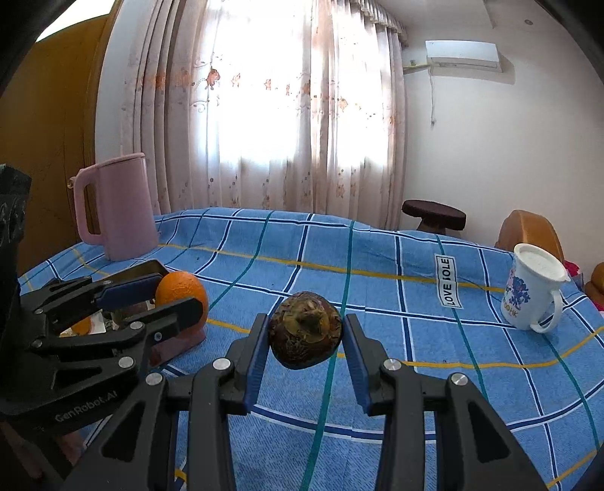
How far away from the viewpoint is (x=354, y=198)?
1827 mm

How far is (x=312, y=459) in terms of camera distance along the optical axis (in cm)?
11.4

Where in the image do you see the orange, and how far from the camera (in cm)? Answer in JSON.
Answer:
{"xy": [181, 291], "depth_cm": 13.4}

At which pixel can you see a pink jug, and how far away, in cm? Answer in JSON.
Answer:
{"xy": [117, 208], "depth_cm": 34.3}

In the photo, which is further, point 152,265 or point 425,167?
point 425,167

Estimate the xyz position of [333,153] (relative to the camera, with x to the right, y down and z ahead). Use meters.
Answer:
(0.204, -0.744, 1.499)

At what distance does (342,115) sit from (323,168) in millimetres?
467

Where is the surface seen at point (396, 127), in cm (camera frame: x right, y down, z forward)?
(91.7, -131.4, 189.7)

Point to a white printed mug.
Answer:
(532, 295)

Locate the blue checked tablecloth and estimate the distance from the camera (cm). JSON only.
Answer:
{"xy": [378, 264], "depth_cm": 33.5}

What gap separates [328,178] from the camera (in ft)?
5.120

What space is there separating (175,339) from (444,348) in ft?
0.887

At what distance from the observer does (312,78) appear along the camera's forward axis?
3.617 ft

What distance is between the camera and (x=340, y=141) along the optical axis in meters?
1.516

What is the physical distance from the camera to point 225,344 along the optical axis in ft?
0.699

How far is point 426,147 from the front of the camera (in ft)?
6.458

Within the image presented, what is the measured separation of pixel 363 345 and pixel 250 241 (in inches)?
13.47

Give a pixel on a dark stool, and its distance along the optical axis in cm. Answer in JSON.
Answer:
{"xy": [434, 215], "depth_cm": 167.5}

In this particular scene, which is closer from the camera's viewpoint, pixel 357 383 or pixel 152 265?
pixel 357 383

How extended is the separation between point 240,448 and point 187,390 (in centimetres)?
9.9

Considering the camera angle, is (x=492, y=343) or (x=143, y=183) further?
(x=143, y=183)

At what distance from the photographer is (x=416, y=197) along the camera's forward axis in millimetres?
2235
